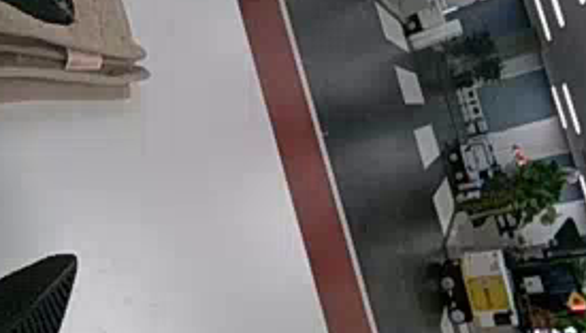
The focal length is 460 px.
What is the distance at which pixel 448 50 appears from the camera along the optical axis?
44.921 feet

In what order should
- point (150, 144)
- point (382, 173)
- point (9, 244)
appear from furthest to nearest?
point (382, 173)
point (150, 144)
point (9, 244)

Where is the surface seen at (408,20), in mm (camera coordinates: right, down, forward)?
(2189, -2807, 8874)

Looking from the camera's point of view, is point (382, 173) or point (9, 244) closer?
point (9, 244)

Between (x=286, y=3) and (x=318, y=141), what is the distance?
41.96 inches

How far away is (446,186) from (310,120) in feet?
17.323

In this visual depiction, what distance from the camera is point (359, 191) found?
3700 millimetres

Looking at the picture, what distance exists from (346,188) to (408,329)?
1.348m

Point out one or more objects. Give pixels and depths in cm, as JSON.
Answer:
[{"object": "small pale tag", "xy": [86, 60], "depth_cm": 29.3}]

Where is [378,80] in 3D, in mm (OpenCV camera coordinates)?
(966, -996, 5339)

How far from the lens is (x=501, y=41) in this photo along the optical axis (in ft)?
43.631

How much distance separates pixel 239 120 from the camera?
491 millimetres

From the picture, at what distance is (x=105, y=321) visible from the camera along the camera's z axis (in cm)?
28.4

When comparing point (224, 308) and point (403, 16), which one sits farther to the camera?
point (403, 16)

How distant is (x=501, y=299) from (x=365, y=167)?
227.6cm

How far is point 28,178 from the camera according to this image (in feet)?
0.856

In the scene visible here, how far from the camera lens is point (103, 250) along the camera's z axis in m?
0.296

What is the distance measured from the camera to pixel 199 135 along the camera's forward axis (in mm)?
421
